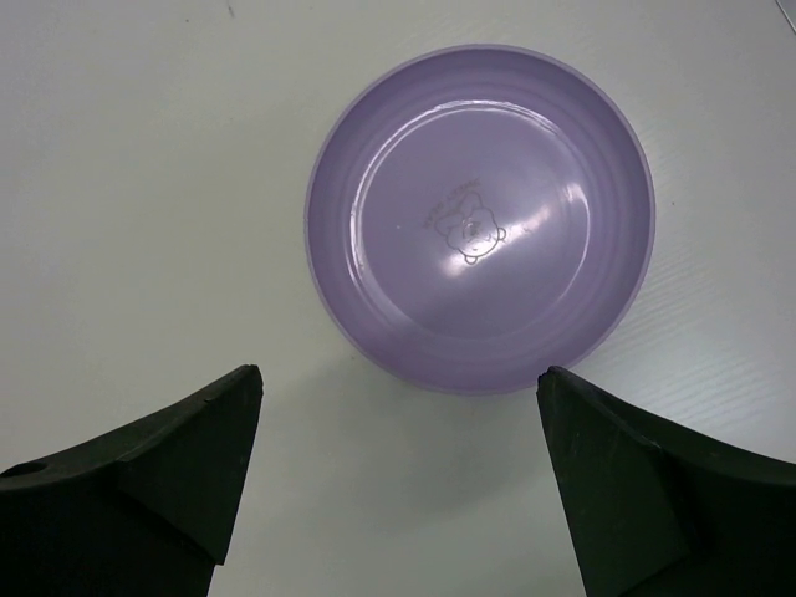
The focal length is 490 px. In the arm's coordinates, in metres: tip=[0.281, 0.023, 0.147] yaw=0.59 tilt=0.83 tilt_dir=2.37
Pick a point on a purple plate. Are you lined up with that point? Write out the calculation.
Purple plate: pixel (481, 202)
Spot straight below the gripper: (456, 327)
Offset right in the picture: about 0.015 m
Offset up in the picture: about 0.077 m
Picture right, in the arm's axes = (cos(yaw), sin(yaw)) = (cos(0.59), sin(0.59)) = (0.831, 0.556)
Picture up, in the arm's axes = (-sin(yaw), cos(yaw)) = (-0.556, 0.831)
Move = offset right * picture right + offset up * picture up = 0.015 * (0.831, 0.556) + 0.077 * (-0.556, 0.831) = (-0.030, 0.072) m
New position = tip + move = (0.281, 0.023) + (-0.030, 0.072) = (0.251, 0.095) m
Length of the move = sqrt((-0.030)^2 + 0.072^2) = 0.078 m
Lined up (within 0.02 m)? 0.078 >= 0.02, so no
